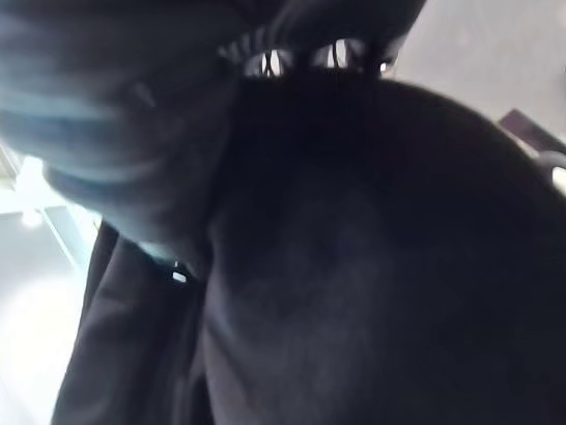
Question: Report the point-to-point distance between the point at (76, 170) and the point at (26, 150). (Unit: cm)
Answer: 1.4 centimetres

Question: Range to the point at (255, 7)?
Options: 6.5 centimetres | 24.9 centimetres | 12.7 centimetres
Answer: 6.5 centimetres

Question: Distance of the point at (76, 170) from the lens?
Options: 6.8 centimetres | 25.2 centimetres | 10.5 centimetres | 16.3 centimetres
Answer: 6.8 centimetres

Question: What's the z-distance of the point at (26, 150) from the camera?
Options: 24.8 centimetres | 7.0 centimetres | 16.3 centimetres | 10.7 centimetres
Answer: 7.0 centimetres

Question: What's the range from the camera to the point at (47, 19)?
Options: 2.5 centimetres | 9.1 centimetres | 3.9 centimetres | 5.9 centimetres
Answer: 5.9 centimetres

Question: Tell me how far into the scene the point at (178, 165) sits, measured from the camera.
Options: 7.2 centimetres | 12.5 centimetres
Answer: 7.2 centimetres

